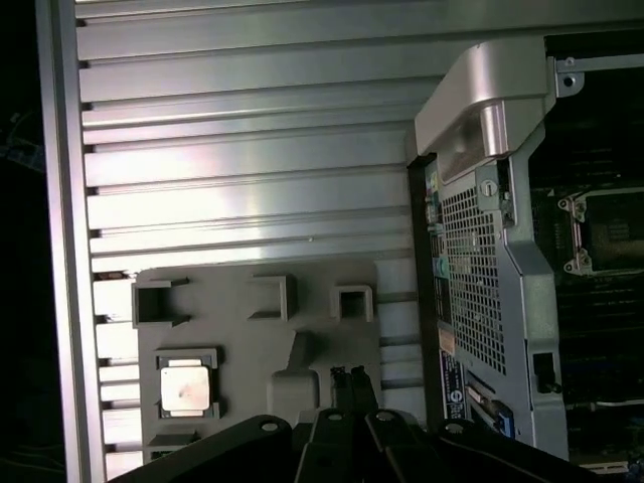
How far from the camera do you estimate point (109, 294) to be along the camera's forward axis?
14.42 inches

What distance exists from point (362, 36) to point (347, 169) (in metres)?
0.124

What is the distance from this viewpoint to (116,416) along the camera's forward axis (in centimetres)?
36.5

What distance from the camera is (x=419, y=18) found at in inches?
14.34

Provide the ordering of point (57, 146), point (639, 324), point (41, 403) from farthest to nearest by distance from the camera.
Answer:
point (41, 403) → point (57, 146) → point (639, 324)

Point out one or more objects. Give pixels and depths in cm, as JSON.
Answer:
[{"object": "cpu", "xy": [186, 388], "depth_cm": 34.4}]

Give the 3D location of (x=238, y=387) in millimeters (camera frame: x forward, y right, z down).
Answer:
(357, -73, 125)

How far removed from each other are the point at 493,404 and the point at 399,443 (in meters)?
0.175

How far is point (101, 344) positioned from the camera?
36.5 centimetres

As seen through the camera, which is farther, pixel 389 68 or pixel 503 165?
pixel 389 68

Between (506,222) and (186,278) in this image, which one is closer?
(506,222)

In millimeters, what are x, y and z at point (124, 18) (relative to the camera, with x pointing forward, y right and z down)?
(371, -184, -217)

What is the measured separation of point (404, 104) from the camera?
0.365m

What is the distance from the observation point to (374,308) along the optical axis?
36.3 centimetres

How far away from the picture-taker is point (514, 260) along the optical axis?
20.3cm

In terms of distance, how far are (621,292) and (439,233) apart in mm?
175

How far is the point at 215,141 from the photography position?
1.205 ft

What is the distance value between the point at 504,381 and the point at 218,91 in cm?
33.0
